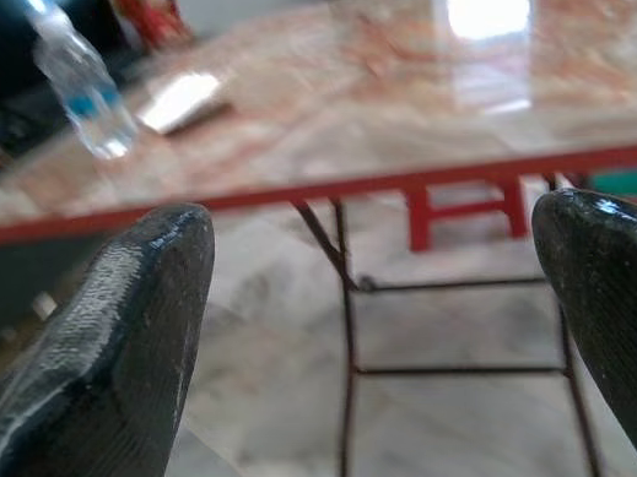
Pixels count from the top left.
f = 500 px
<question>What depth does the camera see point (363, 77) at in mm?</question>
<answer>549 millimeters</answer>
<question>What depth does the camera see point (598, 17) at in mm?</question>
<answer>531 millimeters</answer>
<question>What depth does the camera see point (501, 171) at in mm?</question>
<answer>325 millimeters</answer>
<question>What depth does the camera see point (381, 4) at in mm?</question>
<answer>913 millimeters</answer>
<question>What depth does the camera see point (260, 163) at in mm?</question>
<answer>421 millimeters</answer>
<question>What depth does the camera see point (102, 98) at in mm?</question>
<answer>494 millimeters</answer>
